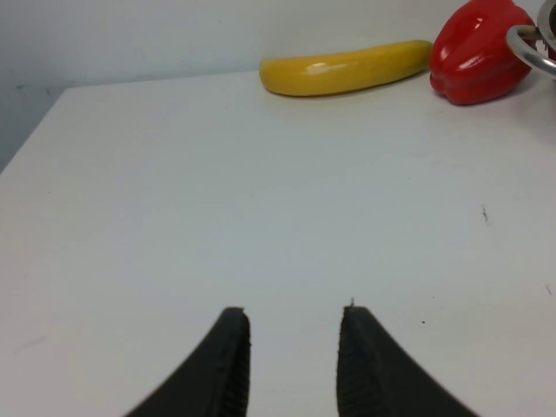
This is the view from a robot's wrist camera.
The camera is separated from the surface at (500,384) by 0.242 metres.
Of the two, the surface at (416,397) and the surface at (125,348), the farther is the surface at (125,348).
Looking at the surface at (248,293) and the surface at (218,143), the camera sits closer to the surface at (248,293).
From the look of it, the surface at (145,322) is 0.303 metres from the camera.
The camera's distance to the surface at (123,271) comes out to 0.339 metres.
